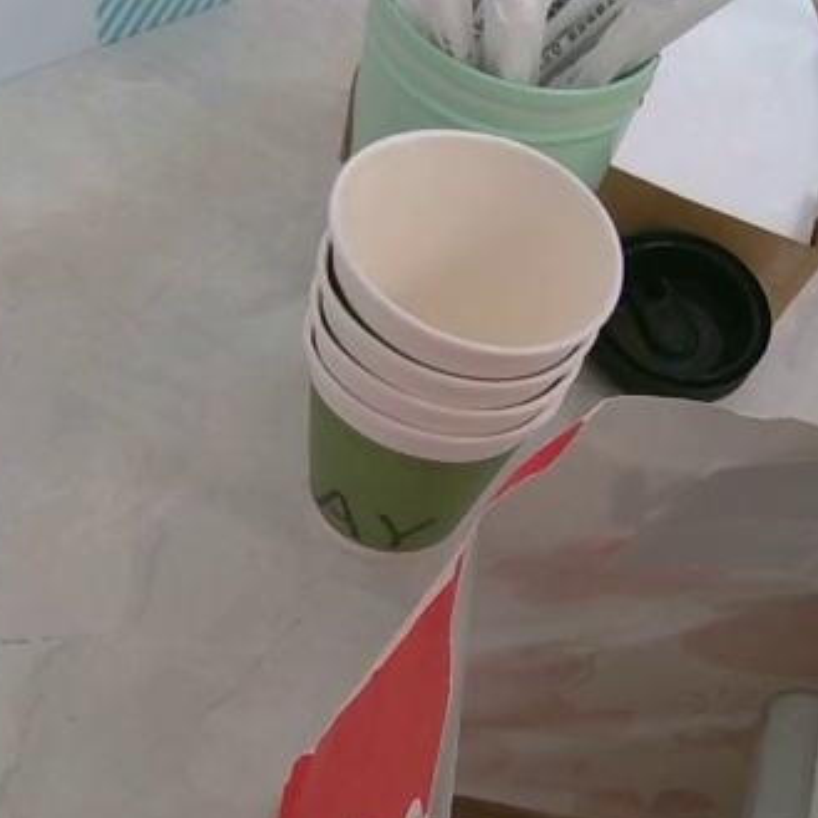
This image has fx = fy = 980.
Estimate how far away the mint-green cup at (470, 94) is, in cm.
35.7
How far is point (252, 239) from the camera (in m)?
0.471
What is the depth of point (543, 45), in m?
0.317
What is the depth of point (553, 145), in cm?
34.5
